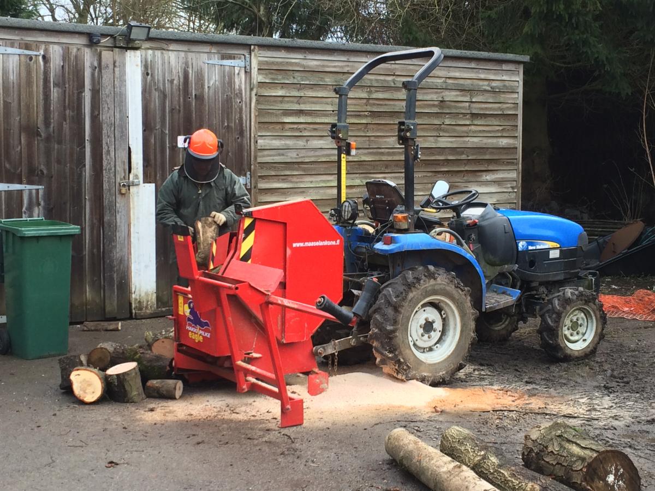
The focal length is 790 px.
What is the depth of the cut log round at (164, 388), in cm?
539.5
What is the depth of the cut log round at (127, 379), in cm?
532.8
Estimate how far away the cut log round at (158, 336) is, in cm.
652.0
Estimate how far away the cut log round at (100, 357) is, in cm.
564.1
